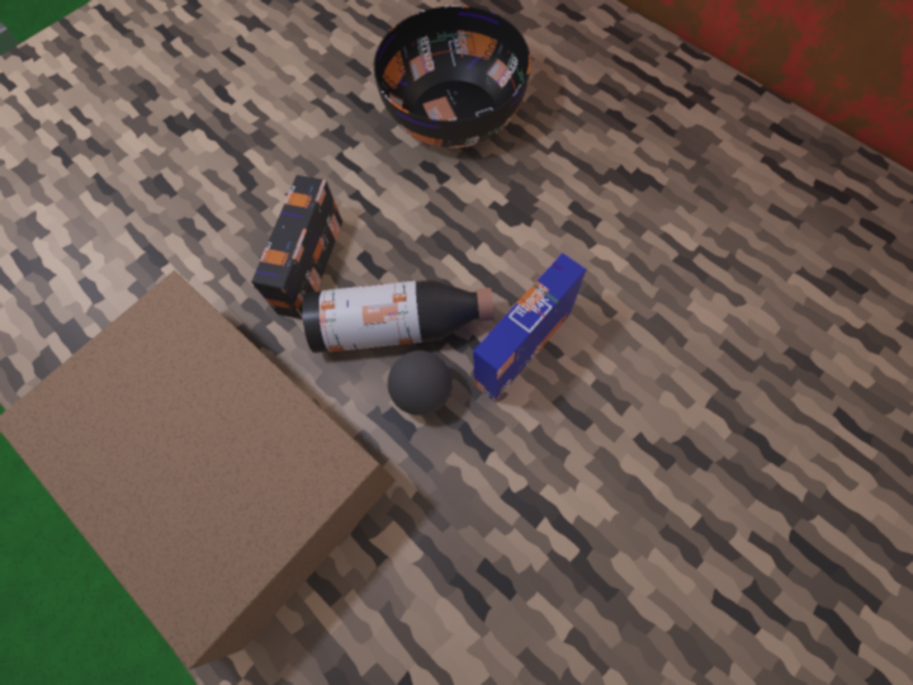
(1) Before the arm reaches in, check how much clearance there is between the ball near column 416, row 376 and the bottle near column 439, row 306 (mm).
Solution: 13 millimetres.
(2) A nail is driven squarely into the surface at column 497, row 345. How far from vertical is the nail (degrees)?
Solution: 0 deg.
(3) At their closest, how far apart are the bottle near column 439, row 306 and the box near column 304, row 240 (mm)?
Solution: 8 millimetres.
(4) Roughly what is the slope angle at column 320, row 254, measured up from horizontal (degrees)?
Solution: 90 deg.
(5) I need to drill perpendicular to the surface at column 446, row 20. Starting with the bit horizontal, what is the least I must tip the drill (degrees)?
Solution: 5 deg.
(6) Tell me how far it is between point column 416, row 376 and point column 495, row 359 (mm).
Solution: 72 millimetres.
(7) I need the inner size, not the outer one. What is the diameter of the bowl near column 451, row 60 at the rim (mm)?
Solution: 157 millimetres.
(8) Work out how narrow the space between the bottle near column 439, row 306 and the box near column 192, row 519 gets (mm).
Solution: 31 millimetres.
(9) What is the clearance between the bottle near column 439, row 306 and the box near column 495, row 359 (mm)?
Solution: 22 millimetres.
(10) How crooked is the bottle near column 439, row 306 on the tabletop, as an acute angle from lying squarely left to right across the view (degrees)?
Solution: 6 deg.
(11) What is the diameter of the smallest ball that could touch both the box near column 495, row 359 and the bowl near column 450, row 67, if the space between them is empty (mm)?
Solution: 174 millimetres.
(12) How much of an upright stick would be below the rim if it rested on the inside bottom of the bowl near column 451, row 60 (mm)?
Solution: 68 millimetres.
